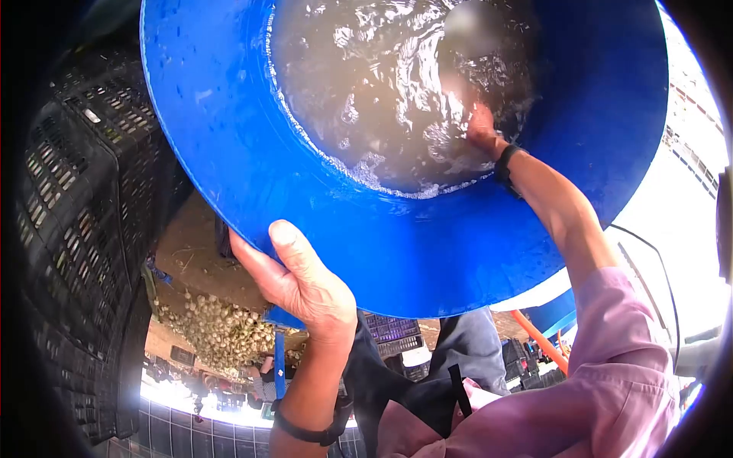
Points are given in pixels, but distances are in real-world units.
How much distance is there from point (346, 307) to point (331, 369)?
74 mm

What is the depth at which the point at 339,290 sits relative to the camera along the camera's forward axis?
0.583 ft

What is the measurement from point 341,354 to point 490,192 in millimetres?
446

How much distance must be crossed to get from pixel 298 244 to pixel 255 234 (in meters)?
0.044

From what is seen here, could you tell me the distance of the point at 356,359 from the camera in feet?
1.789

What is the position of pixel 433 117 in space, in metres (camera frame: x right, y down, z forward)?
(0.102, -0.191, 0.380)

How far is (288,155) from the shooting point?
1.009ft

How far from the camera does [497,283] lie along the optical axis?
349 millimetres

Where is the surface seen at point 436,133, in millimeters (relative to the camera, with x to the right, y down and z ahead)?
(111, -167, 400)

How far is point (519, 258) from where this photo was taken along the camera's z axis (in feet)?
1.176

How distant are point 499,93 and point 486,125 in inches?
3.44

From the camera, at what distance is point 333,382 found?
0.655 ft

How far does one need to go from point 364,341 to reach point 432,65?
27.46 inches

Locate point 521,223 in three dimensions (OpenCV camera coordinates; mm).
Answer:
(293, -1, 408)

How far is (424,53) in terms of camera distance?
0.309 metres

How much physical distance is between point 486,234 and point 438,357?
0.279 metres

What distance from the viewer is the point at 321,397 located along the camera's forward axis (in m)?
0.194

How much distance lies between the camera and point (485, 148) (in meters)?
0.389
